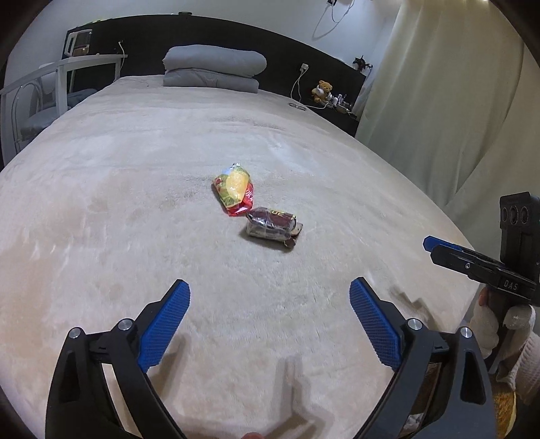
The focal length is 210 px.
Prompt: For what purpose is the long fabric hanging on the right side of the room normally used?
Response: Covering a window

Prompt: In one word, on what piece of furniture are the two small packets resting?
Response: Bed

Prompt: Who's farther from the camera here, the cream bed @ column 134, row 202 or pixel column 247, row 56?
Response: pixel column 247, row 56

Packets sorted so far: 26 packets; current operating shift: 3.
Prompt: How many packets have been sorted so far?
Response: 26 packets

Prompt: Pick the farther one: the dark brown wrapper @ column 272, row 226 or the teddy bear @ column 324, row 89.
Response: the teddy bear

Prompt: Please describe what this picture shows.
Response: Two small packets lie on a bed covered with a pale sheet, with black gripper fingers with blue tips in the foreground, grey folded bedding at the far end, and a curtain on the right.

